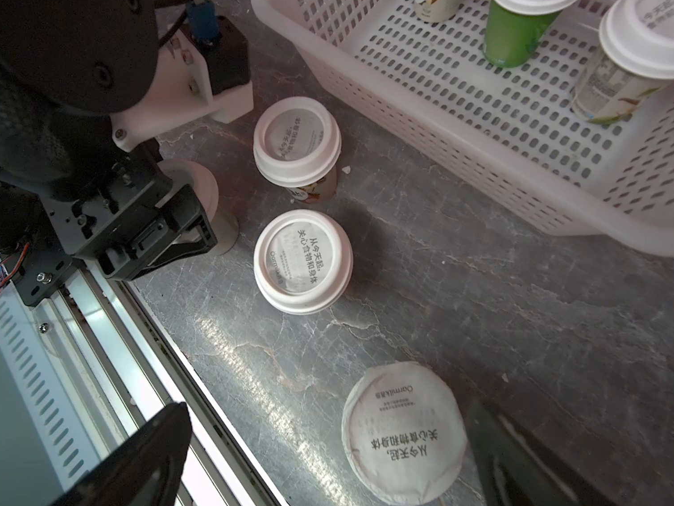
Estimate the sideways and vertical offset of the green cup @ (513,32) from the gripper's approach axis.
Right: 160 mm, up: 128 mm
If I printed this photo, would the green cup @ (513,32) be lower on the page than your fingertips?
No
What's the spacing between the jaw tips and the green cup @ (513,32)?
About 322 mm
